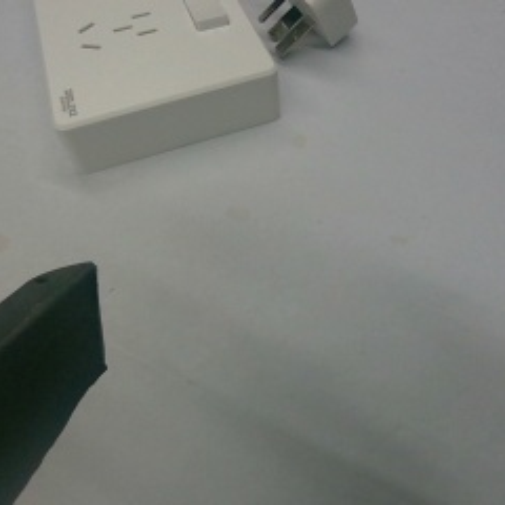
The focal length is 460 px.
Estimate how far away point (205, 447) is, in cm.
12.8
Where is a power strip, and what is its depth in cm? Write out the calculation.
Location: (150, 72)
Edge pixels: (49, 88), (267, 53)
Size in the image = √((267 - 49)² + (88 - 53)²) = 221 px
Real size ≈ 8.4 cm
Depth = focal length · real size / size in the image = 460 · 8.4 / 221 = 17.5 cm
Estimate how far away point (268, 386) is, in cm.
13.7
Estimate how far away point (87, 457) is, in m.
0.13
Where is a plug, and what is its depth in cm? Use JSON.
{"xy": [304, 22], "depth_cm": 20.5}
